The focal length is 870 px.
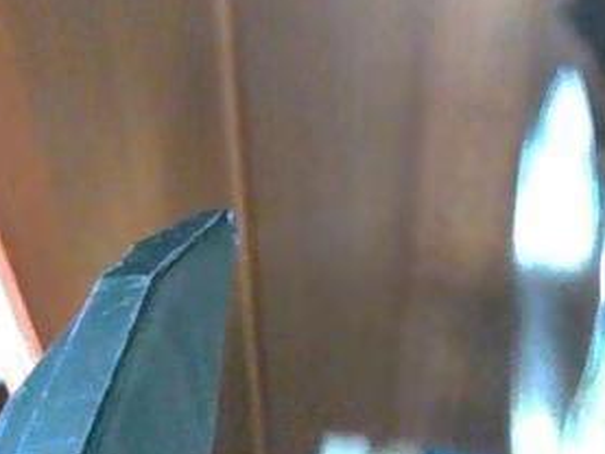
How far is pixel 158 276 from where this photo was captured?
3.71 inches

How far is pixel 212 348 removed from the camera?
10.8 centimetres

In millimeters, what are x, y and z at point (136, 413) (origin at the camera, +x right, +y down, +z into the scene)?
(-15, 17, 82)

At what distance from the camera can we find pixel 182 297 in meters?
0.10

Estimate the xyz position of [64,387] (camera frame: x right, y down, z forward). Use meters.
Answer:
(-0.021, 0.014, 0.080)

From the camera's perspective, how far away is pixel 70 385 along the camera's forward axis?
0.08 metres

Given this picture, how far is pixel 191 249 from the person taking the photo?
0.338ft

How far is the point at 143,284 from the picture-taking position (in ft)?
0.30

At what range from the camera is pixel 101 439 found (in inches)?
2.97

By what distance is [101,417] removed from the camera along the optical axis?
76mm

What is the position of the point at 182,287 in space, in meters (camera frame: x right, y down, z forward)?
(-0.013, 0.007, 0.098)

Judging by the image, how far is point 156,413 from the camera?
3.44 inches
